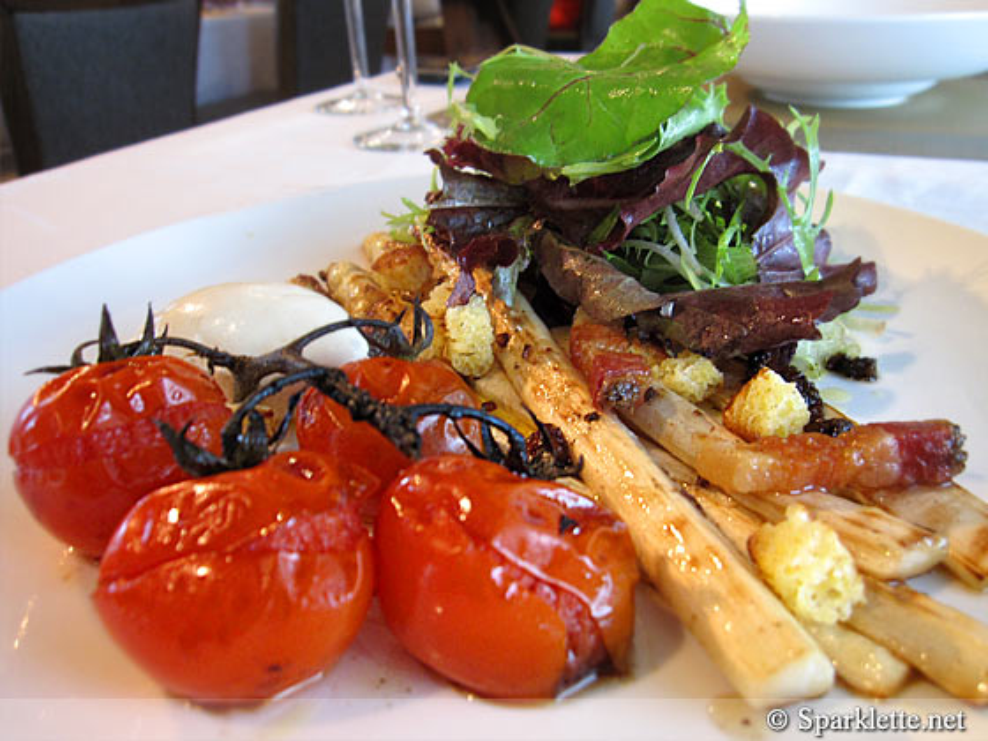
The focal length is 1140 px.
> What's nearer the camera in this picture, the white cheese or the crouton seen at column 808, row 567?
The crouton
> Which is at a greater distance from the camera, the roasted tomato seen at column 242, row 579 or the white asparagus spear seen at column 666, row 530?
The white asparagus spear
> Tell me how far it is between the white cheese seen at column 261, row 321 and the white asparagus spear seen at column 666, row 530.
10.6cm
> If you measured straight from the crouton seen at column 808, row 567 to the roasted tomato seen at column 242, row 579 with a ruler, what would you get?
8.5cm
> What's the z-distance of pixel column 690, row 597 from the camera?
17.9cm
